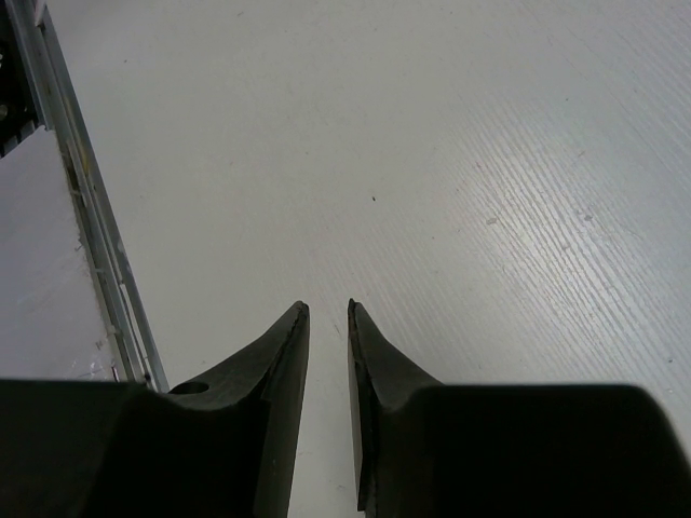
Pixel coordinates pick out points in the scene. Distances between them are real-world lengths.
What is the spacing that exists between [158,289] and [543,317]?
1.011 feet

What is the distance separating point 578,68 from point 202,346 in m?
0.339

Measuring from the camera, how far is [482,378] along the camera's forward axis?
26.4 cm

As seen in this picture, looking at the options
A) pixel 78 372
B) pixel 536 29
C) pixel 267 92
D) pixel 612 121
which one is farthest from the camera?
pixel 78 372

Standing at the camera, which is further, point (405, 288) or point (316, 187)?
point (316, 187)

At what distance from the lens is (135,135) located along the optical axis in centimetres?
41.2

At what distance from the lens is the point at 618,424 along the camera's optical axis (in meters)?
0.032

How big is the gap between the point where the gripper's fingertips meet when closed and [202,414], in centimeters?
10.7

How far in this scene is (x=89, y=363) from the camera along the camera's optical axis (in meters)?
0.383

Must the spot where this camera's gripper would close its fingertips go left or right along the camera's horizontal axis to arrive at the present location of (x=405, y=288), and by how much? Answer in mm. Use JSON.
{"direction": "right", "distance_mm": 47}

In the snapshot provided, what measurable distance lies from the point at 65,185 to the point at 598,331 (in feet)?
1.618

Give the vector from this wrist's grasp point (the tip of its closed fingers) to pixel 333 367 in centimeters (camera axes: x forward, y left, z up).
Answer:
(15.1, 0.3, -5.6)

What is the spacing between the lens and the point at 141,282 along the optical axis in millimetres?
380

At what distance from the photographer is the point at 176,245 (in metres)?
0.371

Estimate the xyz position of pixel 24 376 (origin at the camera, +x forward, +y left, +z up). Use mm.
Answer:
(413, 318, -110)

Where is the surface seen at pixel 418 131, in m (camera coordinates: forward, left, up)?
(0.305, -0.052, 0.097)

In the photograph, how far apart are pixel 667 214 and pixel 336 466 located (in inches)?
10.22

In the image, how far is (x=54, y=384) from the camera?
35mm

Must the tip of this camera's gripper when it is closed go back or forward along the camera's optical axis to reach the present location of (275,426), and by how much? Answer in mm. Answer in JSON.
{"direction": "back", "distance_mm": 72}

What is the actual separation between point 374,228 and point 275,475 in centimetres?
23.8

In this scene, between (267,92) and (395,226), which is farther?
(267,92)

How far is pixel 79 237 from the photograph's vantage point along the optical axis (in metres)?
0.413

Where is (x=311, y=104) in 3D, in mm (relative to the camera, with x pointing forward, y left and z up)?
(342, 28, 131)

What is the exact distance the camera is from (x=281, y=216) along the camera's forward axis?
33.6 cm

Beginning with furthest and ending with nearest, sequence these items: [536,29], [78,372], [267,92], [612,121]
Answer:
[78,372] → [267,92] → [536,29] → [612,121]

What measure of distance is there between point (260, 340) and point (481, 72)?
0.270 meters
